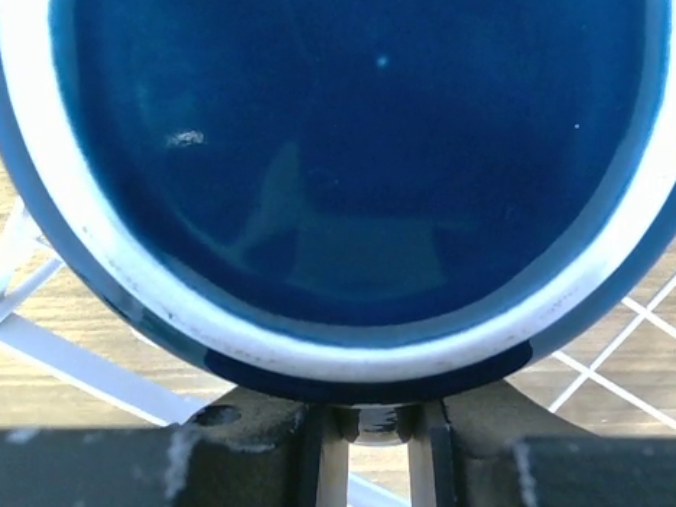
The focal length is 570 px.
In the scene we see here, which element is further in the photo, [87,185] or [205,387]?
[205,387]

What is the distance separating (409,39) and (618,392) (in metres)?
0.20

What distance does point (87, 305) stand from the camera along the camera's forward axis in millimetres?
219

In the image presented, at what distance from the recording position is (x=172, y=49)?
83 mm

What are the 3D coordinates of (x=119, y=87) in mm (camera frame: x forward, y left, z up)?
(82, 30, 23)

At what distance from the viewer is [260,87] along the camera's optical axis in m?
0.08

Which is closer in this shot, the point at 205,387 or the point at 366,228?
the point at 366,228

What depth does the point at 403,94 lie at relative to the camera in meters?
0.08

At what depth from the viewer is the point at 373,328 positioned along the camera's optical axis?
0.277 feet

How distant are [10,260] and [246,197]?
0.549ft

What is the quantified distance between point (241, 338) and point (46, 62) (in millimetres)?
46

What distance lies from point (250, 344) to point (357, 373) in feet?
0.06

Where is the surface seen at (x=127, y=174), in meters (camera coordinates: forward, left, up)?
(0.084, 0.030, 0.011)

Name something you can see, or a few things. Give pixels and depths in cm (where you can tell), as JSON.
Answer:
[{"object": "navy cup", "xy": [357, 116], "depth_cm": 8.4}, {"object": "rack wires", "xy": [662, 327]}]

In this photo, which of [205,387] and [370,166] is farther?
[205,387]

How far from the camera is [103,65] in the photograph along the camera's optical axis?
8.1 cm

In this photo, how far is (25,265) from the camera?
0.706ft

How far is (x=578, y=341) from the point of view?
21.4 centimetres
